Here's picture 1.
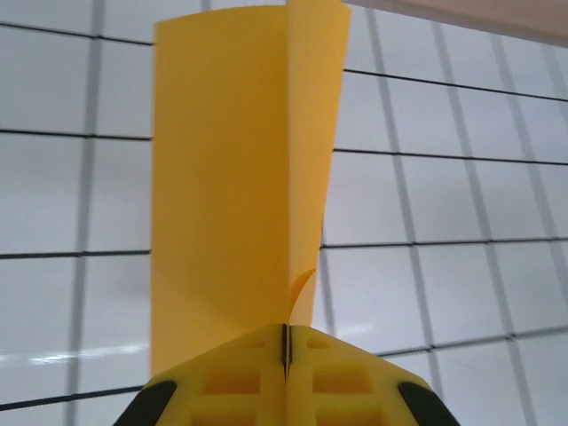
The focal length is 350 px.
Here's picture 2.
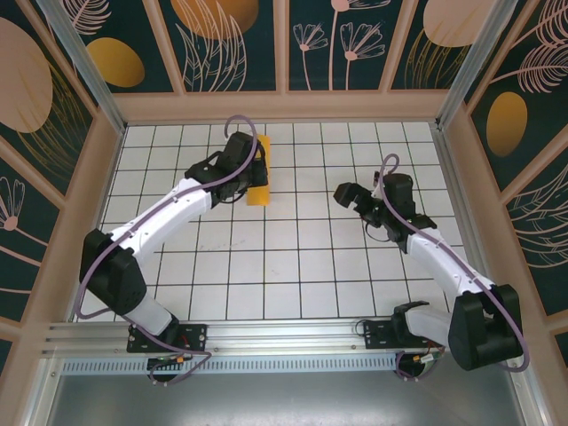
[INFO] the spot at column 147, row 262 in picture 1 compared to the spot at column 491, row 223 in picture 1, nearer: the spot at column 147, row 262 in picture 1
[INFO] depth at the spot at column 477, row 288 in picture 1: 14.3 inches
